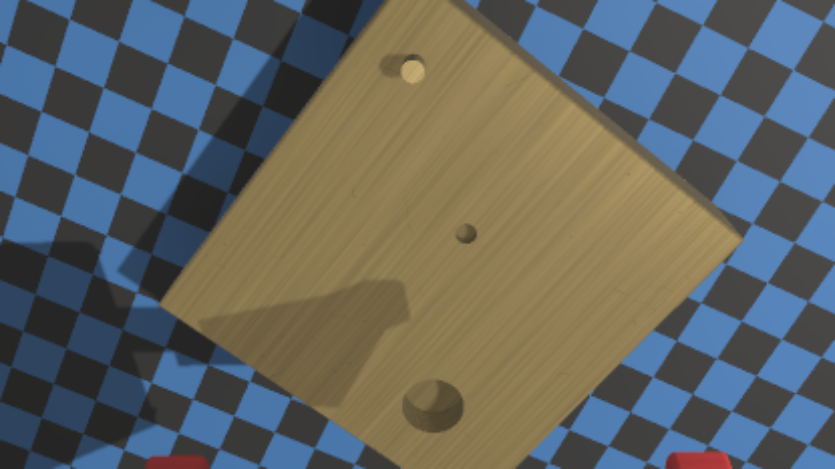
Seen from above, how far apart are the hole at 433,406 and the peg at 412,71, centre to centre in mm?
83
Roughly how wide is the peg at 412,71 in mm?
5
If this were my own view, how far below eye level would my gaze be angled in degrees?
68
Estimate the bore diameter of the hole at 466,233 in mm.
5
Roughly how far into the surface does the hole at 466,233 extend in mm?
3
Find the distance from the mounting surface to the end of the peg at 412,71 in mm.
7
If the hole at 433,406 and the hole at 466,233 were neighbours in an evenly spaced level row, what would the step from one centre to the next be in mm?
46
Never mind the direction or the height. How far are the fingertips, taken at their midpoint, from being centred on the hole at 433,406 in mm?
34
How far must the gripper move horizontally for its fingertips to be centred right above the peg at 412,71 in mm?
50
